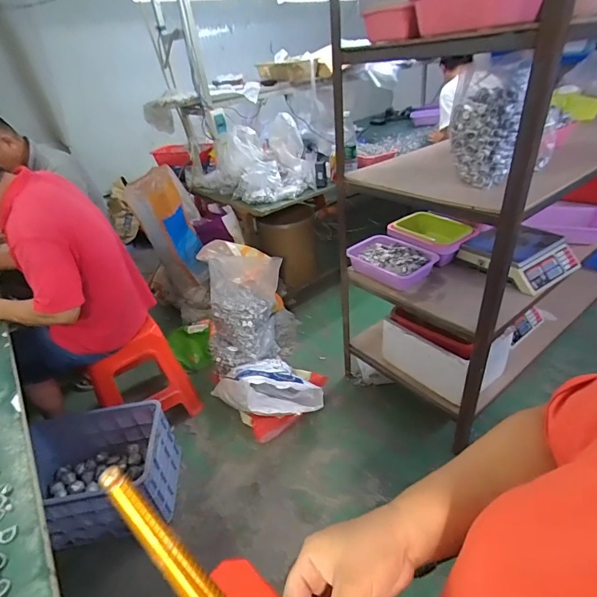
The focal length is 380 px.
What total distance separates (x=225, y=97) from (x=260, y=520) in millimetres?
1954

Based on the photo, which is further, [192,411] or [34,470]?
[192,411]

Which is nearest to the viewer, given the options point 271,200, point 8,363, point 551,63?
point 551,63

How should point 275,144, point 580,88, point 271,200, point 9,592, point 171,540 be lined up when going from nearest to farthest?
point 171,540 < point 9,592 < point 580,88 < point 271,200 < point 275,144

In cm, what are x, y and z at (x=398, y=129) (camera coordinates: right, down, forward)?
(58.4, -98.7, 224.1)

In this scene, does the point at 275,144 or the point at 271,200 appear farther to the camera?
the point at 275,144

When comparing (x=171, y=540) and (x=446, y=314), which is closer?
(x=171, y=540)

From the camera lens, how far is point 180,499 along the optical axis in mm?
1423

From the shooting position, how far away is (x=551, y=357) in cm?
165.7

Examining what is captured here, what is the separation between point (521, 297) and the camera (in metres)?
1.147

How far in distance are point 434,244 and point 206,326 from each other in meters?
1.274

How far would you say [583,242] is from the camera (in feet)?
4.133

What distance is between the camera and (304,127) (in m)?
2.310

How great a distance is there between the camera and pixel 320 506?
1.323 m

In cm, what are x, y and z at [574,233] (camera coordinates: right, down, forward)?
(90.9, -21.6, 126.3)

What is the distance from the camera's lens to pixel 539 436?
34.6 centimetres

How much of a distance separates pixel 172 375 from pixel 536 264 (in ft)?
4.603

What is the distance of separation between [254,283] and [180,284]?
0.690 m

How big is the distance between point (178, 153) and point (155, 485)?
6.417 feet

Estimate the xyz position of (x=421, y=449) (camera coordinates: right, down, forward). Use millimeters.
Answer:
(462, 566, 1432)

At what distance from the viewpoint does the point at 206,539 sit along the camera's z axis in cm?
130.6

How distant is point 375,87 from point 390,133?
0.359m

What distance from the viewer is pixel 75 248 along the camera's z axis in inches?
45.91
